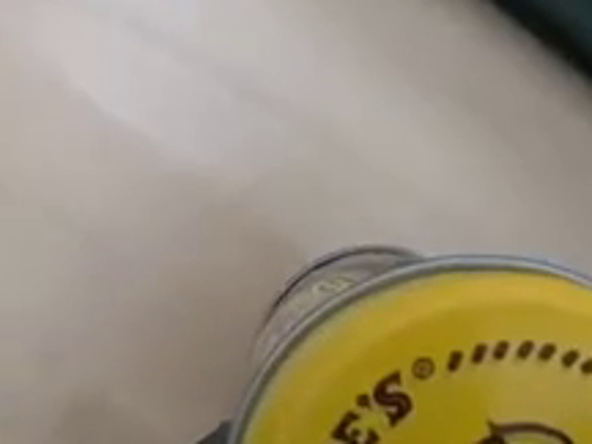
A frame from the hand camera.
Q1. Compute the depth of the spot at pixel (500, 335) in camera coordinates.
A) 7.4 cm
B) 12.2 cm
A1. A

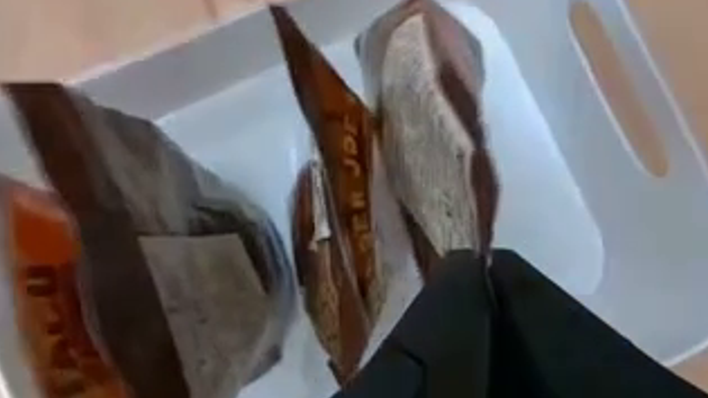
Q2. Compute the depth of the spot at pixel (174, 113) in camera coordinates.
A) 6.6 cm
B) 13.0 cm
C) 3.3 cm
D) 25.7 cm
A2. D

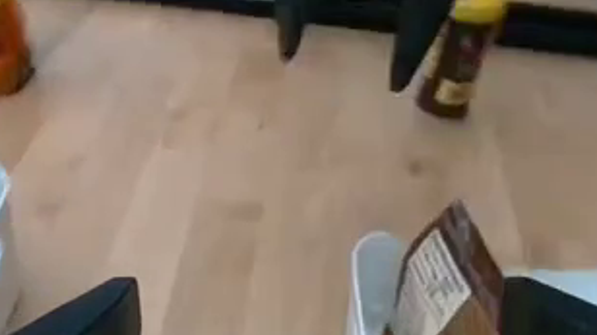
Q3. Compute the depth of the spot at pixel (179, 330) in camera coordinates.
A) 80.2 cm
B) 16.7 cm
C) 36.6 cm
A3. C

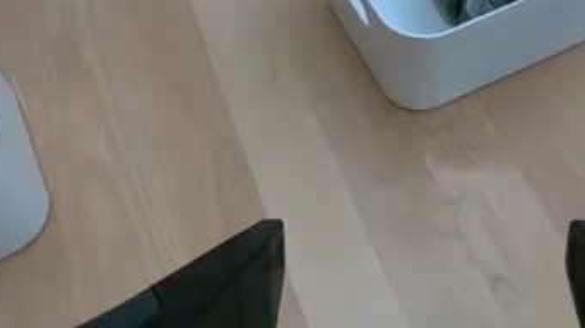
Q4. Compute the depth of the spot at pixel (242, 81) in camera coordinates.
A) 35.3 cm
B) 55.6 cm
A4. A

